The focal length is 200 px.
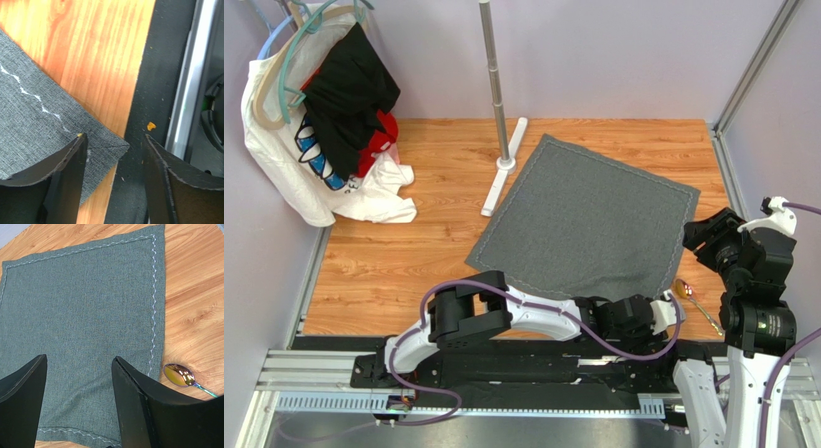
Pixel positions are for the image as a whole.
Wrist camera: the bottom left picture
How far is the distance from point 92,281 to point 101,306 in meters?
0.071

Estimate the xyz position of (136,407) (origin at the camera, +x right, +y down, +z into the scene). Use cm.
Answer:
(0.9, 2.9, 8.5)

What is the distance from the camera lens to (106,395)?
1.339ft

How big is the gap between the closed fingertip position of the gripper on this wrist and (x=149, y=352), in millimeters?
271

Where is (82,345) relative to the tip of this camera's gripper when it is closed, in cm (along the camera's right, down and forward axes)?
(-4.4, 0.4, 30.4)

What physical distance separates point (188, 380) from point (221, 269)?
0.209 metres

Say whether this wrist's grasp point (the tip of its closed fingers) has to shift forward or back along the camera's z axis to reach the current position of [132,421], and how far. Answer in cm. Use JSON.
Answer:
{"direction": "back", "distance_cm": 5.7}

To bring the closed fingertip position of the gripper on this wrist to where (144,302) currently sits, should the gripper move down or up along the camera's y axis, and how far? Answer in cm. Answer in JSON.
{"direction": "up", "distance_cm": 8.6}

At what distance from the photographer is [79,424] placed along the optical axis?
1.352 feet

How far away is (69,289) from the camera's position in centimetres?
49.7

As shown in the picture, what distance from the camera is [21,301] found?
0.546 metres

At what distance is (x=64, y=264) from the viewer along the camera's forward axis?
52.2 centimetres

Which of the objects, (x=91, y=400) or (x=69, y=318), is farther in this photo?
(x=69, y=318)

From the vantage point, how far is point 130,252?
0.460 metres

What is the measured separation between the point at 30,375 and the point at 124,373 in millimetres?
48

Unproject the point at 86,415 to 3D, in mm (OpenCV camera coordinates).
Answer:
(-54, 165, 411)

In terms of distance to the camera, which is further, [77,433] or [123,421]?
[77,433]

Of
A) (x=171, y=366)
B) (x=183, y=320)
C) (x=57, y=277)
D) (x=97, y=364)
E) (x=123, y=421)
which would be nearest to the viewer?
(x=123, y=421)

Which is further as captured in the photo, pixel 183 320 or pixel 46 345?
pixel 46 345

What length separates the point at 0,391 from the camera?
7.3 cm

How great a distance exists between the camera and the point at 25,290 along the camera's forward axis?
54.9 cm

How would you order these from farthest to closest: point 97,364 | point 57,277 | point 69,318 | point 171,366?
point 57,277 > point 69,318 > point 97,364 > point 171,366

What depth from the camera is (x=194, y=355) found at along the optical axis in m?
0.376

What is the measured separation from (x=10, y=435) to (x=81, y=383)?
36.9 centimetres

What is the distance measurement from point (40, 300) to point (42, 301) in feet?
0.035

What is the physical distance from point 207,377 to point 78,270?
0.365m

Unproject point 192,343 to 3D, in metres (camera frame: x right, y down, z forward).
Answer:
(0.139, 0.012, 0.382)
